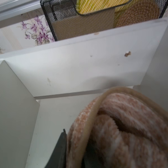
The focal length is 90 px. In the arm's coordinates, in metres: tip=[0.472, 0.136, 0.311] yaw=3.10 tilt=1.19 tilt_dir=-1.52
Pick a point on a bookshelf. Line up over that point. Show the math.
Bookshelf: at (81, 65)
Going straight down, the gripper lands at: (71, 137)
Offset right in the picture ≈ 0.018 m
Offset up in the picture ≈ 0.075 m
Picture right, in the arm's axes = (cos(yaw), sin(yaw)) = (cos(3.10), sin(3.10)) = (-0.999, 0.042)
Picture up, in the arm's axes = (-sin(yaw), cos(yaw)) = (-0.042, -0.999)
Move = offset right · picture right + offset up · picture up = 0.018 · (-0.999, 0.042) + 0.075 · (-0.042, -0.999) = (-0.021, -0.074) m
New position = tip + move = (0.472, 0.136) + (-0.021, -0.074) = (0.451, 0.062) m
Length of the move = √((-0.021)² + (-0.074)²) = 0.077 m
Lined up before moving (within 0.02 m)? 0.077 ≥ 0.02, so no
